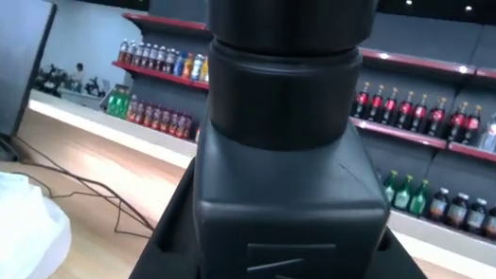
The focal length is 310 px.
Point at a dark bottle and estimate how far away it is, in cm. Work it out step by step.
Position in the image: (437, 113)
Edges: (431, 136), (441, 98)
Span in the image = √((441 - 431)² + (136 - 98)²) = 39 px
Actual span ≈ 20.1 cm
Distance = focal length × actual span / span in the image = 310 × 20.1 / 39 = 159.8 cm
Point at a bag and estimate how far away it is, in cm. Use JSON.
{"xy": [5, 227], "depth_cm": 34.1}
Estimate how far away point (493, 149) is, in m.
1.45
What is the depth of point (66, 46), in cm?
400.8
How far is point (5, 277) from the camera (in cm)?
29.8
